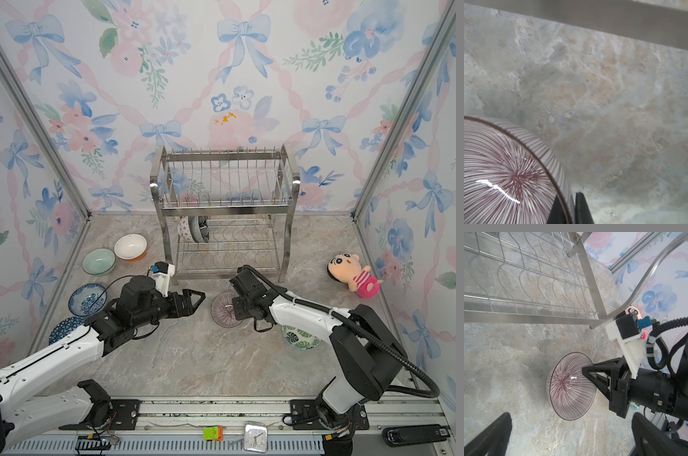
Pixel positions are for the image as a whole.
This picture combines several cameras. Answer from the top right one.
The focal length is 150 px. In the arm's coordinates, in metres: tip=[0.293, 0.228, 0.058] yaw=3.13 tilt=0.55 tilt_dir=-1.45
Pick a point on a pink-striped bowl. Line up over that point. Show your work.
Pink-striped bowl: at (472, 179)
Where the gripper would land: (572, 176)
Offset right in the picture ≈ -0.078 m
Offset up in the picture ≈ 0.004 m
Picture right, in the arm's axes = (cos(yaw), sin(yaw)) = (cos(3.13), sin(3.13)) = (-1.000, 0.012)
Picture up, in the arm's axes = (-sin(yaw), cos(yaw)) = (-0.012, -1.000)
Move = offset right × picture right + offset up × picture up = -0.078 × (-1.000, 0.012) + 0.004 × (-0.012, -1.000) = (0.078, -0.005) m
New position = tip + move = (0.293, 0.228) + (0.078, -0.005) = (0.371, 0.223) m
Length of the move = √(0.078² + (-0.005)²) = 0.078 m
Lined up before the move (within 0.02 m)? 0.078 ≥ 0.02, so no
